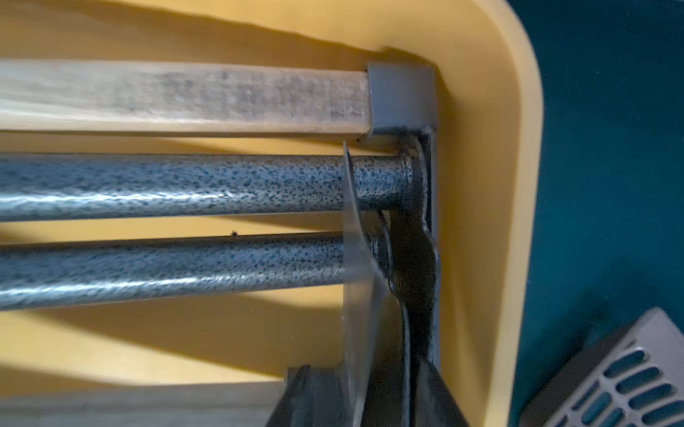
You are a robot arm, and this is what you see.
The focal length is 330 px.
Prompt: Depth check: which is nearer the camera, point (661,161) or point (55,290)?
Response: point (55,290)

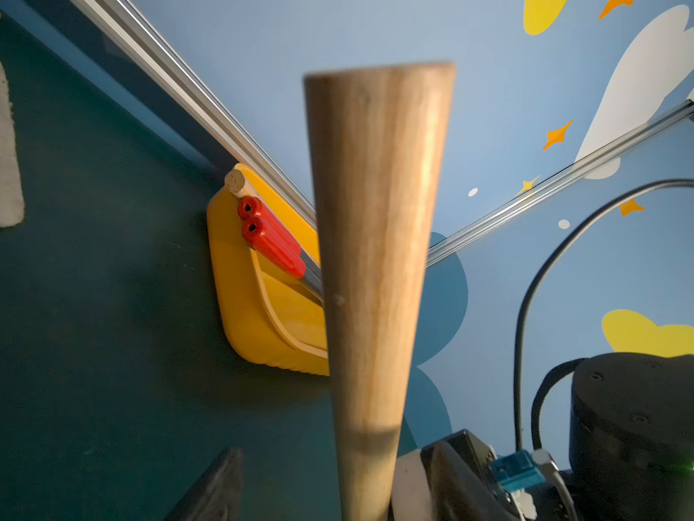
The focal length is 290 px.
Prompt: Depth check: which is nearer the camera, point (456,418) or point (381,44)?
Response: point (381,44)

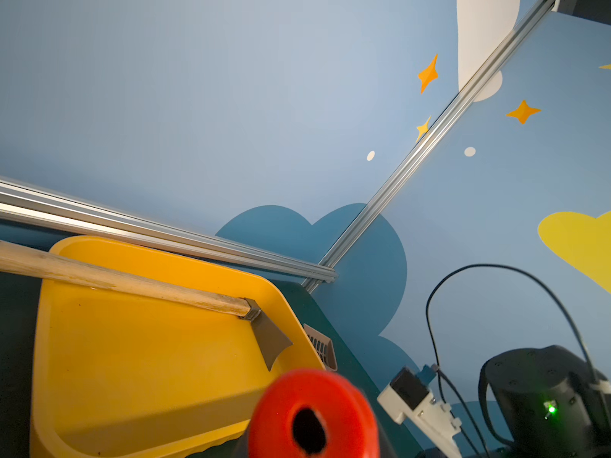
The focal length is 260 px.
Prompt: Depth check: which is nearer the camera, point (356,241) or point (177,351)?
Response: point (177,351)

